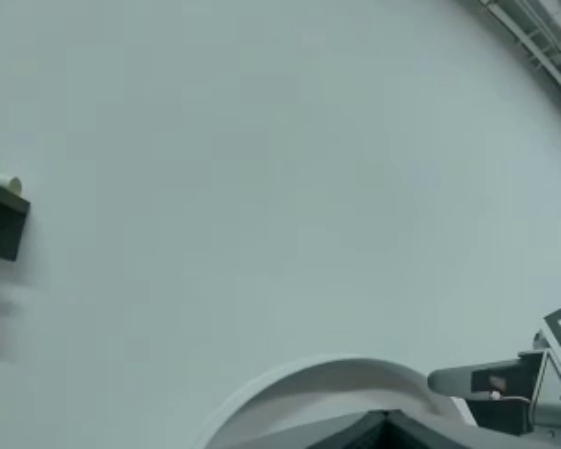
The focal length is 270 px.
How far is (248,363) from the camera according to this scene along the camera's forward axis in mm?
450

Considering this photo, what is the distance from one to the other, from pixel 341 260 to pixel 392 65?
58.4 cm

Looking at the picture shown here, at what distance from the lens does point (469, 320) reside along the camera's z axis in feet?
1.94

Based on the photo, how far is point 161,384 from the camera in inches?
16.20

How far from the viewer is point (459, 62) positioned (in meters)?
0.82

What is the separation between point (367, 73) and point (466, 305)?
2.255 feet

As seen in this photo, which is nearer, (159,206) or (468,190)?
(159,206)

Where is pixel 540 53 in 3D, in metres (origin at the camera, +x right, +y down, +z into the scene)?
(1.227, -1.010, 0.928)

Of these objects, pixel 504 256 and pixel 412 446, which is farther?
pixel 504 256

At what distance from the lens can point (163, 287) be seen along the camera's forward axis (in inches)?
17.74

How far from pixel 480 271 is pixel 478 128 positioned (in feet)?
1.67

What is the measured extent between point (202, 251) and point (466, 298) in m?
0.66

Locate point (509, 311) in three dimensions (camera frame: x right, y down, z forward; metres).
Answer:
(0.731, 0.266, 0.643)

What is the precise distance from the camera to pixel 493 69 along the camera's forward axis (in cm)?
90.0

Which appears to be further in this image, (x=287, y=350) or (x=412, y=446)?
(x=287, y=350)

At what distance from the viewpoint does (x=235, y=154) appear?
1.741 feet

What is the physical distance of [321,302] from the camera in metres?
0.51

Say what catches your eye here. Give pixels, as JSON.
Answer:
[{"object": "lid", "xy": [321, 388]}]
